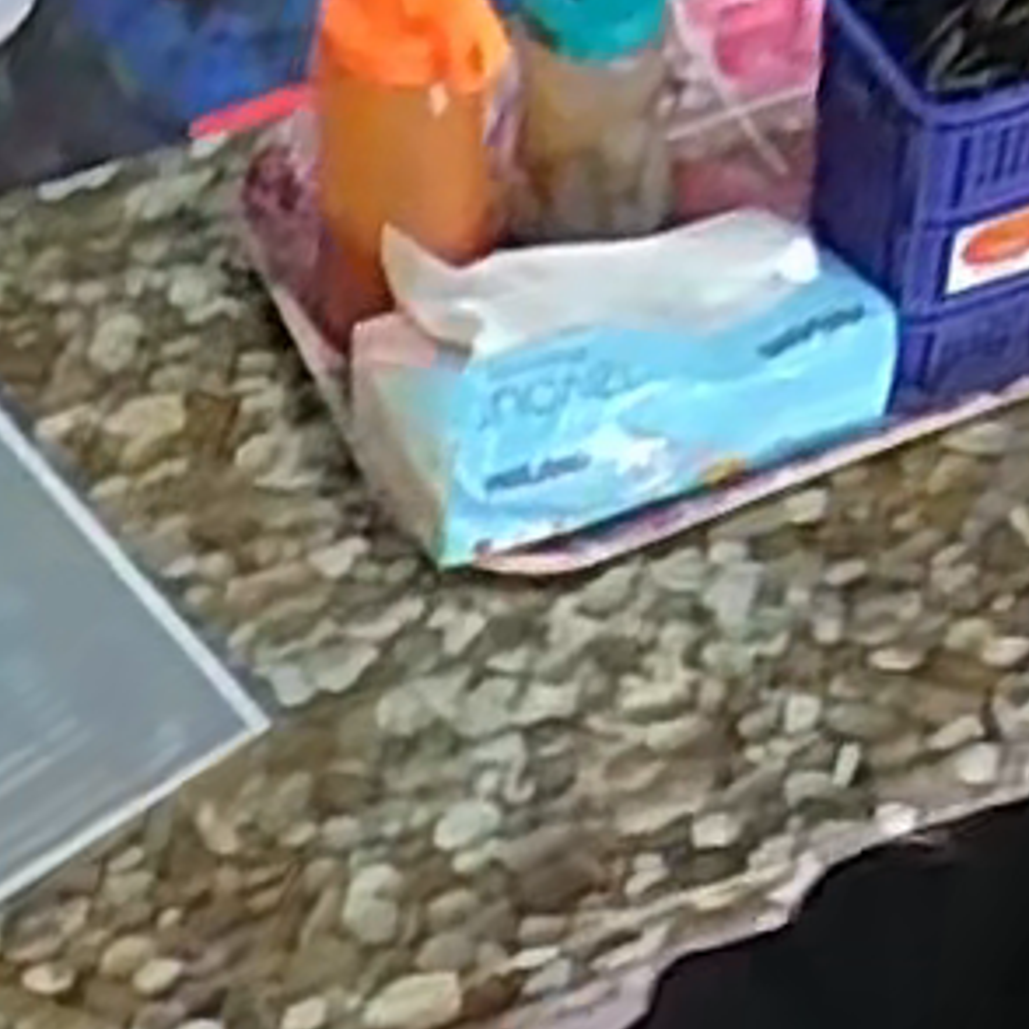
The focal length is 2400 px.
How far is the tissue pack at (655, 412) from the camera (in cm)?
97.4
